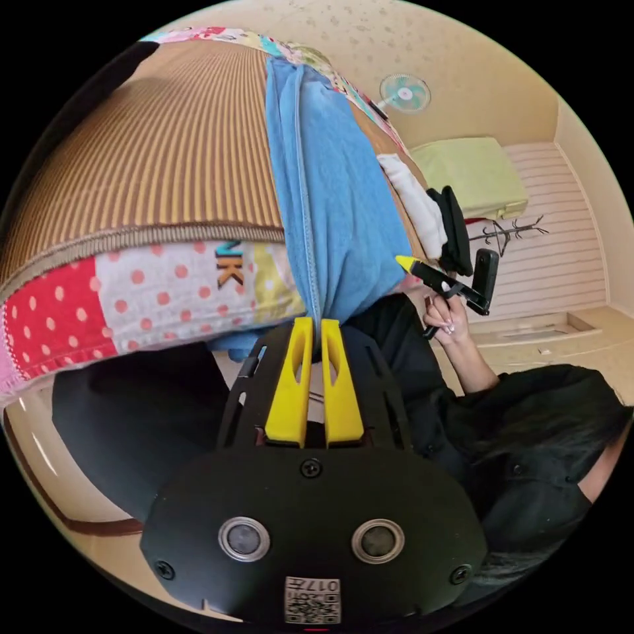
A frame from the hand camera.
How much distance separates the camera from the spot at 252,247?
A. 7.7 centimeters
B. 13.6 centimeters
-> B
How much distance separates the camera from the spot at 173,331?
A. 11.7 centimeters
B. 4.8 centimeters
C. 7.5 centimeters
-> A
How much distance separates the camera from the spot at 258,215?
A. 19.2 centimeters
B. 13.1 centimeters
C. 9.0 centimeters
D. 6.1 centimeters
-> B
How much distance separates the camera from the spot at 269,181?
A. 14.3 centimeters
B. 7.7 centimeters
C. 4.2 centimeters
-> A
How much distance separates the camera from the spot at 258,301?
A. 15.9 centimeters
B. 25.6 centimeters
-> A
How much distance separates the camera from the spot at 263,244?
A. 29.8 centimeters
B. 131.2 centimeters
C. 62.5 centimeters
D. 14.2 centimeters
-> D
